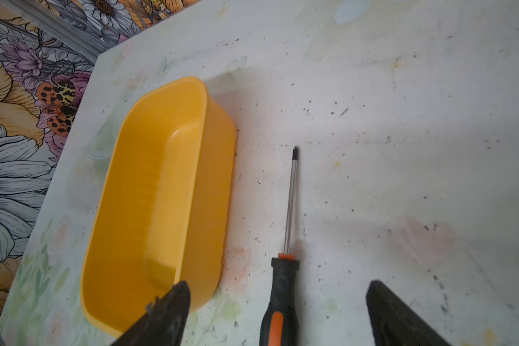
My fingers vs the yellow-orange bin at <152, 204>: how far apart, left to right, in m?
Left 0.185 m.
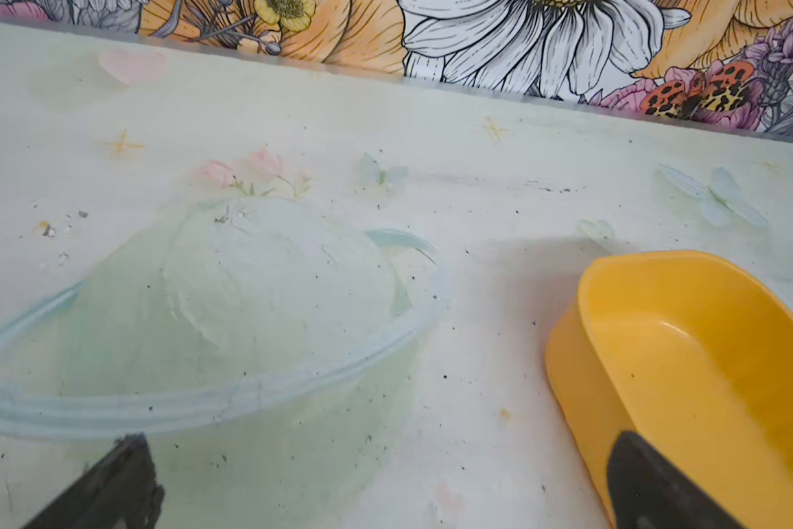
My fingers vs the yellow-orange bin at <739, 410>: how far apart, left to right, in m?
Right 0.238 m.
